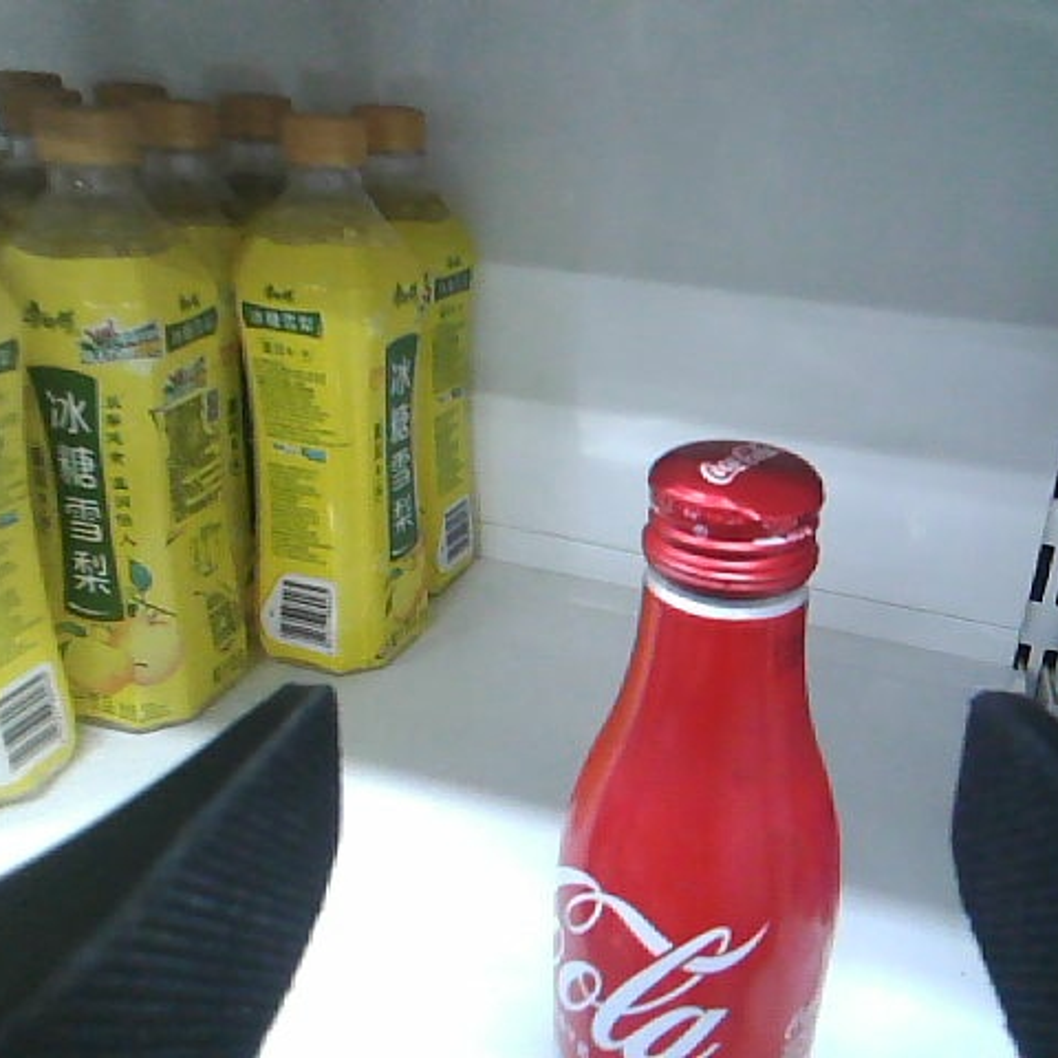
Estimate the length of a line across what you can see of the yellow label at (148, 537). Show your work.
True span ≈ 16.6 cm
Opposite edges: (110, 258), (174, 721)
Apparent span = √((174 − 110)² + (721 − 258)²) = 467 px
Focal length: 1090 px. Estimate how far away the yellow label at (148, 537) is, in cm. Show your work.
Depth = focal length × true span / apparent span = 1090 × 16.6 / 467 = 38.7 cm
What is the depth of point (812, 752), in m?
0.186
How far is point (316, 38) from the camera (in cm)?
48.7
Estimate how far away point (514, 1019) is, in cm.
29.7
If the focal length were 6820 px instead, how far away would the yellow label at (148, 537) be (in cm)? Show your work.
Depth = focal length × true span / apparent span = 6820 × 16.6 / 467 = 242.4 cm
